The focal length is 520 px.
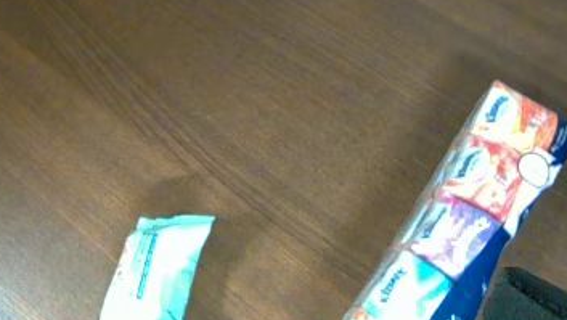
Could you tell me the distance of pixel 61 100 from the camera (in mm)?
486

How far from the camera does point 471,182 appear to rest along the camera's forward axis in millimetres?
402

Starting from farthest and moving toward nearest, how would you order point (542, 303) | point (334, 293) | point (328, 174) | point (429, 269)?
point (328, 174), point (334, 293), point (429, 269), point (542, 303)

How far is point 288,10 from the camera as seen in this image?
1.712 ft

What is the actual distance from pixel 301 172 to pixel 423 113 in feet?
0.412

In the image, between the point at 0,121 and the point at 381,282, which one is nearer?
the point at 381,282

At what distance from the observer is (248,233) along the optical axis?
448mm

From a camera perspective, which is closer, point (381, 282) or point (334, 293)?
point (381, 282)

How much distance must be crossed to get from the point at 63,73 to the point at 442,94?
1.197 feet

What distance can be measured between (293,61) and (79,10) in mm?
232

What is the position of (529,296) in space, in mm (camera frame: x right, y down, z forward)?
(35, 20, 81)

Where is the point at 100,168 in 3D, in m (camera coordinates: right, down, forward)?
(-0.167, 0.007, 0.464)

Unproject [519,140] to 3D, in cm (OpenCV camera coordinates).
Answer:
(17.7, -1.5, 41.2)

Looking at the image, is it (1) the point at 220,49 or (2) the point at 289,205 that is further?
(1) the point at 220,49

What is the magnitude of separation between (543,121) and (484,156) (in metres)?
0.058

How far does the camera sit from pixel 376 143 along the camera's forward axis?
476 millimetres

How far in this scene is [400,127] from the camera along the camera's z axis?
482mm

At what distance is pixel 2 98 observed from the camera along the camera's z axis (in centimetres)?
48.5

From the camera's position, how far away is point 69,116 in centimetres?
48.1

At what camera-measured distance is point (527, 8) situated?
525 mm

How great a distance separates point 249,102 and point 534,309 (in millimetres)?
419

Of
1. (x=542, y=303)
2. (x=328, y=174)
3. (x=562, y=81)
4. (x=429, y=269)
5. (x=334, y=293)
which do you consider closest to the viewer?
(x=542, y=303)

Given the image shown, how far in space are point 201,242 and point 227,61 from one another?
7.29 inches
